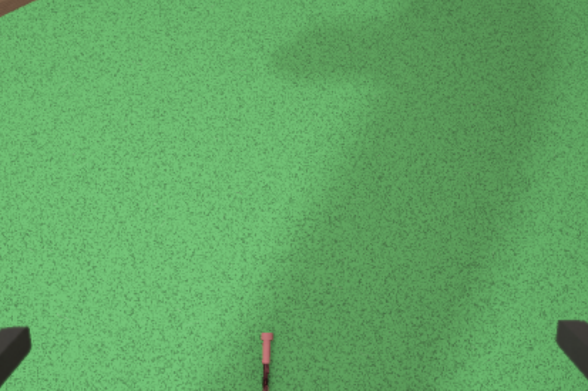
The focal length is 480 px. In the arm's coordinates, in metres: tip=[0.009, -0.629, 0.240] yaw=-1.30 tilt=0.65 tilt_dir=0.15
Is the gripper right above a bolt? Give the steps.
Bolt: at (265, 361)
Going straight down, the gripper lands at: (256, 357)
Offset right in the image ≈ 0.006 m
Offset up in the image ≈ -0.003 m
Image right, in the arm's axes = (cos(yaw), sin(yaw)) = (cos(-1.30), sin(-1.30)) = (0.267, -0.964)
Image up, in the arm's axes = (-sin(yaw), cos(yaw)) = (0.964, 0.267)
Move = offset right · image right + offset up · image up = 0.006 · (0.267, -0.964) + (-0.003) · (0.964, 0.267) = (-0.001, -0.007) m
New position = tip + move = (0.009, -0.629) + (-0.001, -0.007) = (0.008, -0.636) m
Distance to move = √((-0.001)² + (-0.007)²) = 0.007 m
Lined up (within 0.02 m)? 0.007 < 0.02, so yes
